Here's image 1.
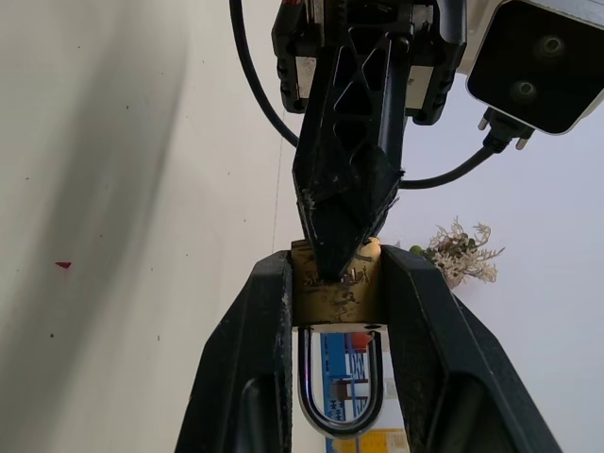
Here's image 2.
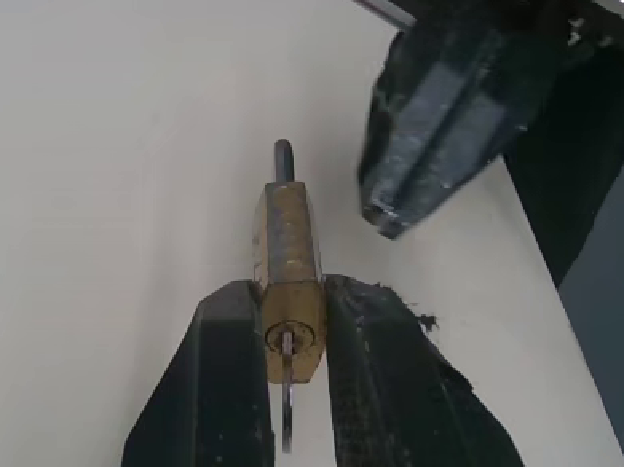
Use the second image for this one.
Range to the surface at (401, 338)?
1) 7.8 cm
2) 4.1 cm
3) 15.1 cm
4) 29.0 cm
1)
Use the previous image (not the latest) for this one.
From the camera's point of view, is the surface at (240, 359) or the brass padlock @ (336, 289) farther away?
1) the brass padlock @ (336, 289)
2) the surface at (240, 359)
1)
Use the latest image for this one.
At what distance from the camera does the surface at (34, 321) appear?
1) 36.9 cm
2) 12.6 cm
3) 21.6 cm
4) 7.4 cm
3)
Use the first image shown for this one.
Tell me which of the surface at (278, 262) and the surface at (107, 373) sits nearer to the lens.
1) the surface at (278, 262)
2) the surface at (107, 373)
1)
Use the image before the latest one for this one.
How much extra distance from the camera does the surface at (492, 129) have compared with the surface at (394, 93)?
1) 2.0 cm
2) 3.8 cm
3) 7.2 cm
3)
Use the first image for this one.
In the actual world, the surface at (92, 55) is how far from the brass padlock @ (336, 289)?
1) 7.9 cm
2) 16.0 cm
2)
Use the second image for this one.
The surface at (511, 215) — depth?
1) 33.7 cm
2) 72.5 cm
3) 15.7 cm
1)
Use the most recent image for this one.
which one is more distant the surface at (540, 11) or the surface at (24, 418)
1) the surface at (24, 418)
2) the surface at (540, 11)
1)
